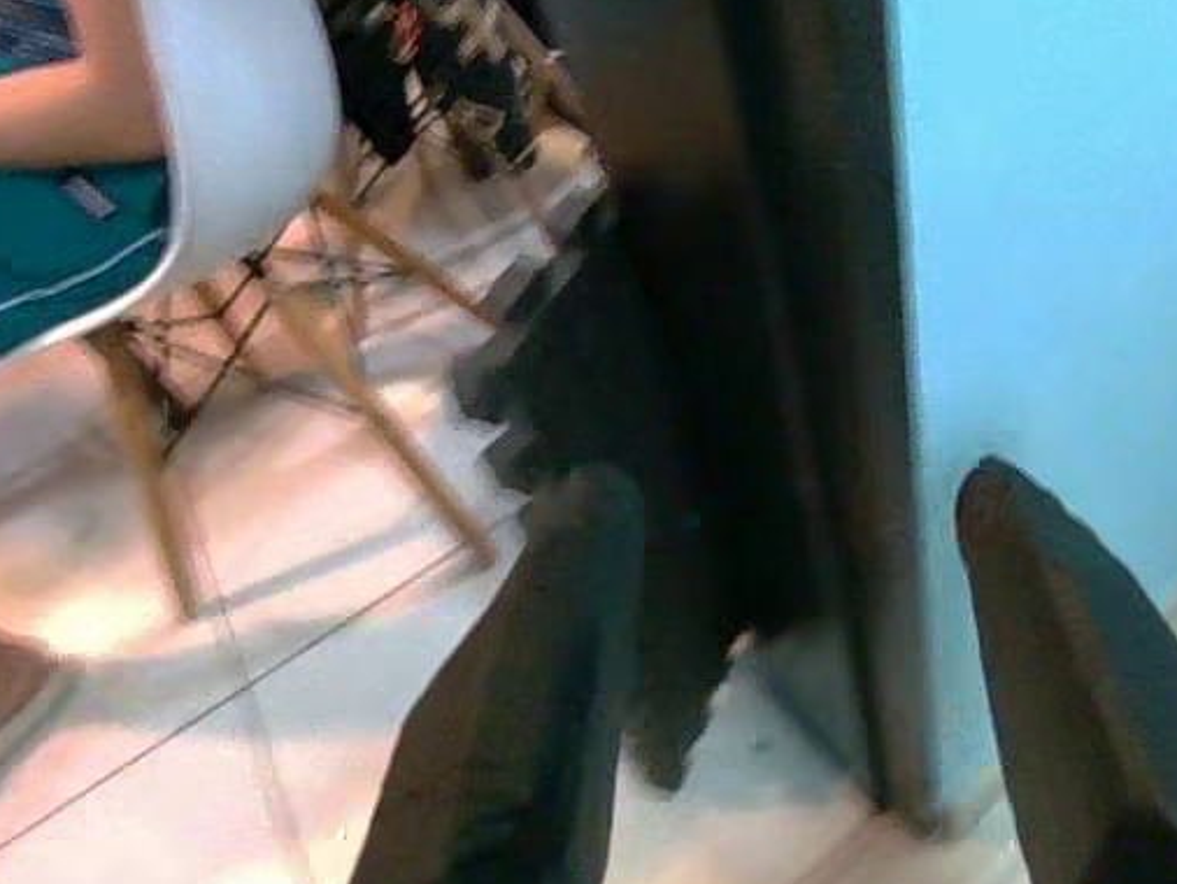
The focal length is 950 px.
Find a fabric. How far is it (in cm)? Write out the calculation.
Pixel: (63, 238)
Opposite edges: (67, 171), (73, 318)
Apparent size = sqrt((73 - 67)^2 + (318 - 171)^2) = 147 px
Actual size ≈ 11.3 cm
Depth = focal length * actual size / apparent size = 950 * 11.3 / 147 = 73.0 cm
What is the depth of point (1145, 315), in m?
0.48
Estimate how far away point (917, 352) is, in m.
0.37
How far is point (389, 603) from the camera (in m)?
1.01
